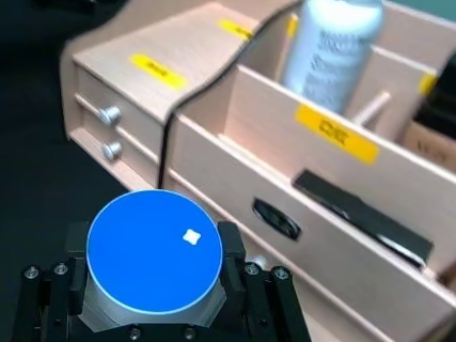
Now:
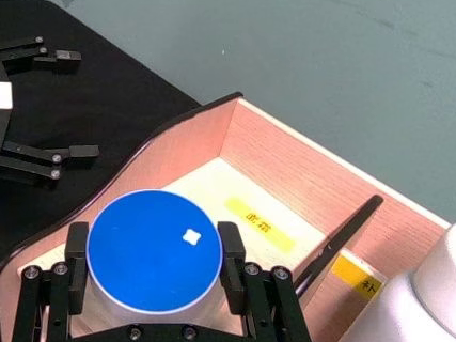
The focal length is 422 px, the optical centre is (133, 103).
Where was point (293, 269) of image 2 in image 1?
[267, 53]
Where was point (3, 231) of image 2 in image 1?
[54, 78]
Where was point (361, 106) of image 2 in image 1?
out of view
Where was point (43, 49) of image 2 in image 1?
out of view
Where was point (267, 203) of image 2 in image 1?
[250, 23]
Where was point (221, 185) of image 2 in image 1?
[215, 16]
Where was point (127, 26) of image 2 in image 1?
out of view
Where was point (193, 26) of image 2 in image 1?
out of view
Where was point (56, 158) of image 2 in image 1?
out of view
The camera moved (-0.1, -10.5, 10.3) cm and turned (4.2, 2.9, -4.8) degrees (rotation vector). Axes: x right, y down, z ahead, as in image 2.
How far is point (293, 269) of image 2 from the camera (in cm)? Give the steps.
Same point in image 1: (267, 53)
Lens distortion: small
Without the rotation = (267, 53) rotated by (-4.2, -2.9, 4.8) degrees = (246, 95)
Parallax in y = 95 - 269 = -174 px
Pixels from centre = 95 - 103 = -8 px
Depth = (focal length * move down - pixels from centre * move ahead) / parallax = (422 * (-10.5) - (-8) * 10.3) / (-174) = (-4431 - (-82.4)) / (-174) = -4348.6 / (-174) = 25.0 cm
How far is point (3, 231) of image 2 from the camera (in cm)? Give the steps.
Same point in image 1: (54, 78)
Lens distortion: small
Without the rotation = (54, 78) rotated by (-4.2, -2.9, 4.8) degrees = (33, 101)
Parallax in y = 101 - 231 = -130 px
Pixels from centre = 101 - 103 = -2 px
Depth = (focal length * move down - pixels from centre * move ahead) / parallax = (422 * (-10.5) - (-2) * 10.3) / (-130) = (-4431 - (-20.6)) / (-130) = -4410.4 / (-130) = 33.9 cm
